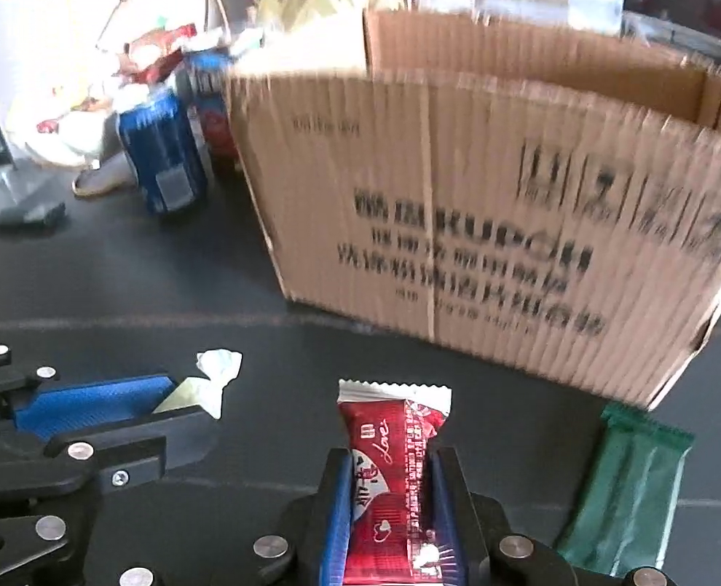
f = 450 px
What's the distance to point (605, 488) from the camera position?
Roughly 6.5 inches.

Camera-wise, point (650, 207) or point (111, 533), which is closer?
Point (650, 207).

For this image, determine the depth of point (144, 383).
Roughly 5.4 inches.

Please tell me the depth of point (95, 21) as seen from the camera.
Roughly 67.2 inches.

